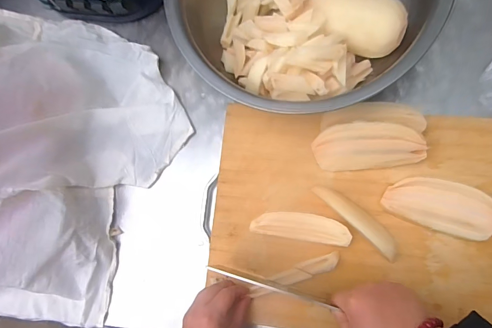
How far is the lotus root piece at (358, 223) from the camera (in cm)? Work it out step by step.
Endpoints: (316, 186), (395, 258)
Actual size ≈ 14.8 cm
Apparent size = √((395 − 316)² + (258 − 186)²) = 107 px
Focal length ≈ 360 px
Distance from the camera = focal length × actual size / apparent size = 360 × 14.8 / 107 = 49.8 cm
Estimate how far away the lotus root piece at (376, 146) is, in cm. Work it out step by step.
Endpoints: (312, 149), (425, 140)
Actual size ≈ 15.3 cm
Apparent size = √((425 − 312)² + (149 − 140)²) = 113 px
Distance from the camera = focal length × actual size / apparent size = 360 × 15.3 / 113 = 48.7 cm
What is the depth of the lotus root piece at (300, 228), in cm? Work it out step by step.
Endpoints: (251, 222), (352, 237)
Actual size ≈ 14.6 cm
Apparent size = √((352 − 251)² + (237 − 222)²) = 102 px
Distance from the camera = focal length × actual size / apparent size = 360 × 14.6 / 102 = 51.5 cm
